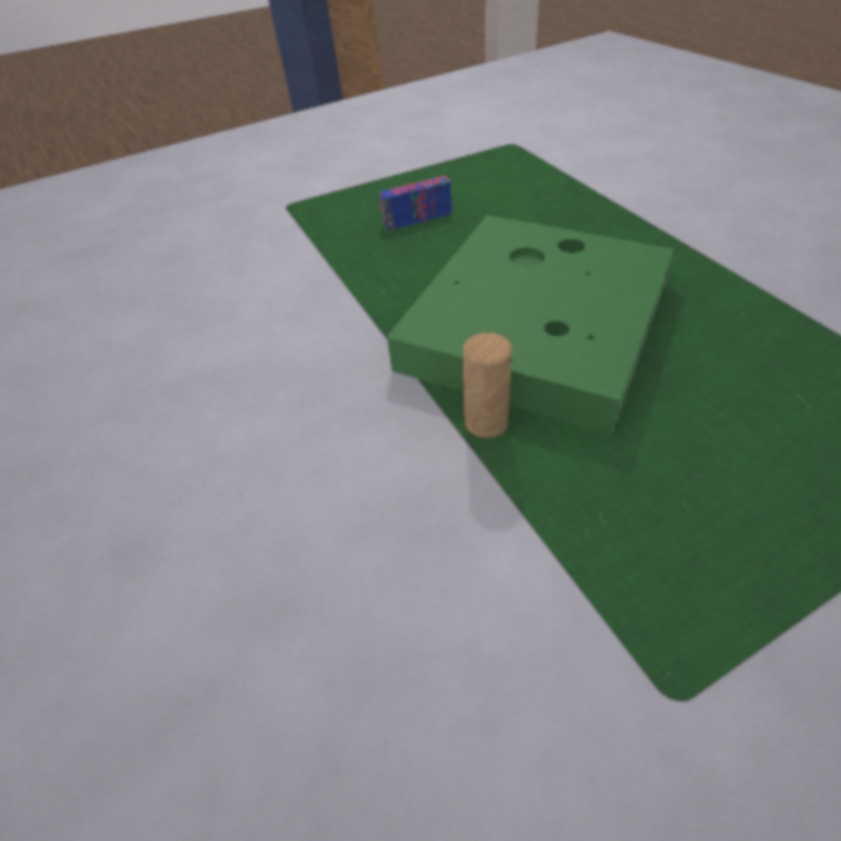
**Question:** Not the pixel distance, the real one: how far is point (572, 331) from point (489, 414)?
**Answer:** 9.1 cm

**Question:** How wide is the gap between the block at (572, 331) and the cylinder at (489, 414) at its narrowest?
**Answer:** 0.7 cm

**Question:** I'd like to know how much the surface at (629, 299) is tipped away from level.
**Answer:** 0°

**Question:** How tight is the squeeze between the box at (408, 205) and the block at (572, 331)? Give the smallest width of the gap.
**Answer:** 7.4 cm

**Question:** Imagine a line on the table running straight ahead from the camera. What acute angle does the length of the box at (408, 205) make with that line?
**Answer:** 71°

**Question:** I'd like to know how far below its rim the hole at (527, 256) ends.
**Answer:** 0.7 cm

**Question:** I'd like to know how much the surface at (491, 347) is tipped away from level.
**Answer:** 0°

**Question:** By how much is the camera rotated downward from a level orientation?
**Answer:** 47°

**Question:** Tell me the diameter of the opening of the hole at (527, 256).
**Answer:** 2.9 cm

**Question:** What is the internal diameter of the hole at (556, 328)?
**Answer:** 1.8 cm

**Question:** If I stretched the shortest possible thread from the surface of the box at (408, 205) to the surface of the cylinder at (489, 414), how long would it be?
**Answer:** 26.0 cm

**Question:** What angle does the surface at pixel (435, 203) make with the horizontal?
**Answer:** 90°

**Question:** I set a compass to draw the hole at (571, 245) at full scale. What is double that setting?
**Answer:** 2.3 cm

